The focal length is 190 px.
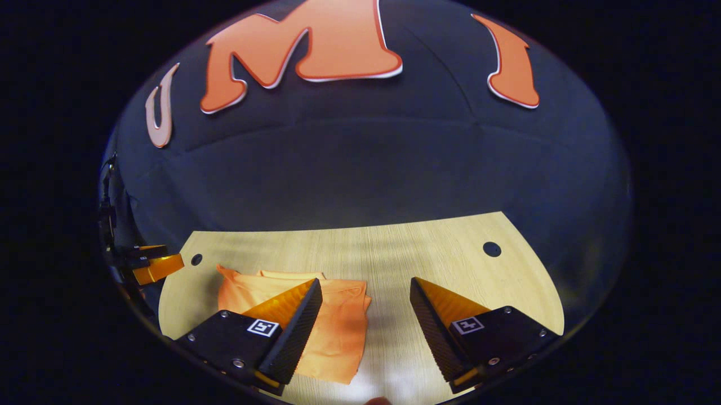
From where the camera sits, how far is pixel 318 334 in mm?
224

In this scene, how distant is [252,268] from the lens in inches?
13.85

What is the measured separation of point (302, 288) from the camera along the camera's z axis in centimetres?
12.5

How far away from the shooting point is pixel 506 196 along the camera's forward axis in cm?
37.7

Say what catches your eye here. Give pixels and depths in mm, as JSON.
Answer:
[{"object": "shirt", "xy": [338, 327], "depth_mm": 238}, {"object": "table", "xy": [395, 252], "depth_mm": 383}]

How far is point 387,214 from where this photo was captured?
1.387ft

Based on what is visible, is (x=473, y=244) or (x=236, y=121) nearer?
(x=236, y=121)

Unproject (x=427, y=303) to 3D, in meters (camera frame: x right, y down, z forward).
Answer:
(0.044, 0.073, 0.100)

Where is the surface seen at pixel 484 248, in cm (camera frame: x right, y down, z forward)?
(29.4, 11.1, 35.0)

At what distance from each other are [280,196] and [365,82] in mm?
307

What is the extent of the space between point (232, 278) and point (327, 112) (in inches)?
17.28

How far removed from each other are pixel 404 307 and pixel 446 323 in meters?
0.232

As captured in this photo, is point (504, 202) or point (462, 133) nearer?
point (462, 133)

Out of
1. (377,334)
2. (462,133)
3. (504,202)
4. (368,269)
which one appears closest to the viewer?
(377,334)

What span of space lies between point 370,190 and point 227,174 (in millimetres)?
325

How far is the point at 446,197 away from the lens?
383 millimetres

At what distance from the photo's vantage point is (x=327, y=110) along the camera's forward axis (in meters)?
0.242

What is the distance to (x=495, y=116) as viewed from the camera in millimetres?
223
